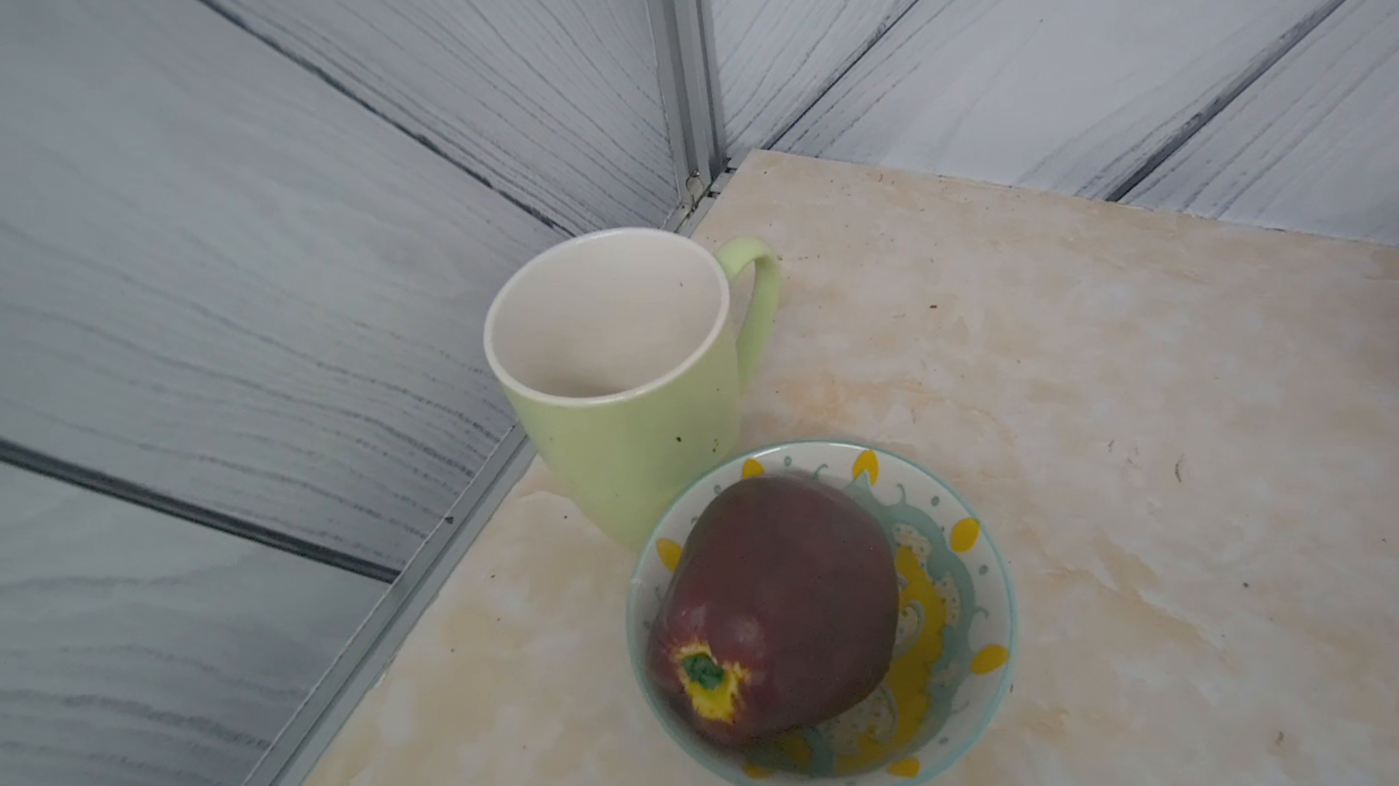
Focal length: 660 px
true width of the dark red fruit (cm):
6.7
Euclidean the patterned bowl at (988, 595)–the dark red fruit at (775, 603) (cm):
7.0
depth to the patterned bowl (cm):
19.8
